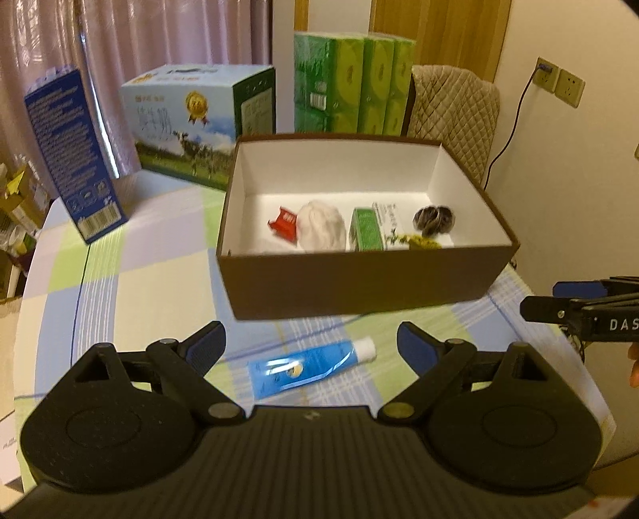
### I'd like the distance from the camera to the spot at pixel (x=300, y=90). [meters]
Roughly 0.460m from the viewpoint.

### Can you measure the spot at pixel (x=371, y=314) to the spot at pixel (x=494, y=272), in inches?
That's roughly 6.8in.

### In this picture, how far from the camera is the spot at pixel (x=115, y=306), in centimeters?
The spot at pixel (x=115, y=306) sits about 34.4cm away.

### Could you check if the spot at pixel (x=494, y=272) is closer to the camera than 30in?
Yes

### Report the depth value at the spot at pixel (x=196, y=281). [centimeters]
It's roughly 38.3cm from the lens.

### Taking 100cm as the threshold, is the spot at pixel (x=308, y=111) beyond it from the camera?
No

